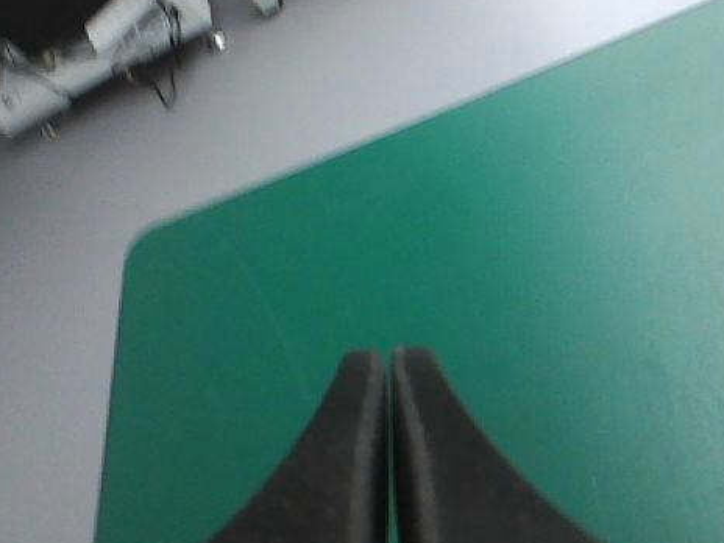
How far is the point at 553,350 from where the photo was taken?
0.479 meters

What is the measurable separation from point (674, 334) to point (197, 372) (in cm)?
36.6

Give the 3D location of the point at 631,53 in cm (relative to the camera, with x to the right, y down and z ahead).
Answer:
(20.1, -16.3, 56.3)

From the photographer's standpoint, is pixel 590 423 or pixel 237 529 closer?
pixel 237 529

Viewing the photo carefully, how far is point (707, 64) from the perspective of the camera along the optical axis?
52.6 centimetres

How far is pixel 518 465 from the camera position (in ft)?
1.536

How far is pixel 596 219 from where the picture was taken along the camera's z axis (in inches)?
19.95

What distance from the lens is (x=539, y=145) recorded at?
57.0 centimetres

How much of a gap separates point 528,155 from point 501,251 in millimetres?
86

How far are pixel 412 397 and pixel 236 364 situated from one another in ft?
1.739

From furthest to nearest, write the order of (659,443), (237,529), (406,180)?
(406,180), (659,443), (237,529)

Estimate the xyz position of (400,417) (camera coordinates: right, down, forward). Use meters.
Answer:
(0.005, 0.018, 0.098)

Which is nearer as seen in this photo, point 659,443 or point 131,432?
point 659,443

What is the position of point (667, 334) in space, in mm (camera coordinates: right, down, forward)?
(175, 36, 447)

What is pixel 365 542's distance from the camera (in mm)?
74

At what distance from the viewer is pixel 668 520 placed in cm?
40.8

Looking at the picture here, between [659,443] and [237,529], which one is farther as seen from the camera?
[659,443]

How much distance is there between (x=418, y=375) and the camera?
108 mm

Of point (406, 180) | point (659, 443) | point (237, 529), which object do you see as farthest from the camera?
point (406, 180)

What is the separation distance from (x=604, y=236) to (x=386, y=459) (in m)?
0.423

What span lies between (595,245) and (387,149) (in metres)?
0.215

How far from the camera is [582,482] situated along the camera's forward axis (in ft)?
1.433

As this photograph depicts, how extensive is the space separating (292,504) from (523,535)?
0.074ft
